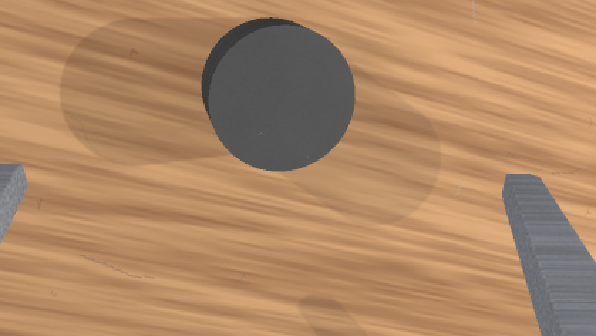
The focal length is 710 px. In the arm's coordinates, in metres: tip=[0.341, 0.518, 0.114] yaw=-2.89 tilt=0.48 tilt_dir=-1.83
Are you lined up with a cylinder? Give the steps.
Cylinder: pixel (278, 94)
Where the gripper would land: (238, 133)
Error right in the image ≈ 0.010 m
Error up in the image ≈ 0.010 m
Image right, in the arm's axes = (cos(yaw), sin(yaw)) = (cos(-2.89), sin(-2.89)) = (-0.969, -0.249)
Image up, in the arm's axes = (-sin(yaw), cos(yaw)) = (0.249, -0.969)
Move = error right × image right + error up × image up = 0.010 × (-0.969, -0.249) + 0.010 × (0.249, -0.969) = (-0.007, -0.012) m
Target = tip + move = (0.341, 0.518) + (-0.007, -0.012) = (0.334, 0.506) m
Length of the move = √((-0.007)² + (-0.012)²) = 0.014 m
Lined up (within 0.02 m)? 0.014 < 0.02, so yes
